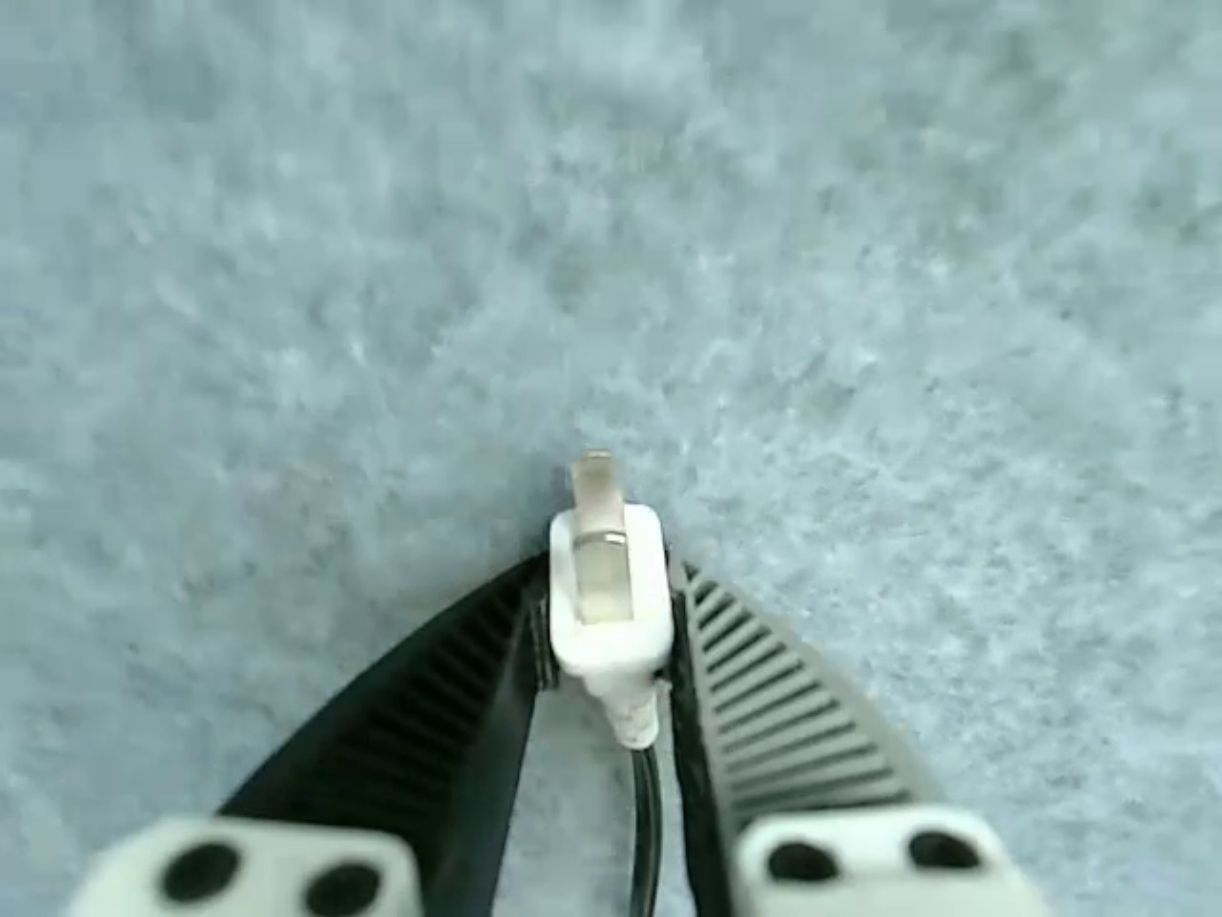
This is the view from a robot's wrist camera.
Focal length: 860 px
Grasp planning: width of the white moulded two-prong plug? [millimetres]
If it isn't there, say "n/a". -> 15 mm
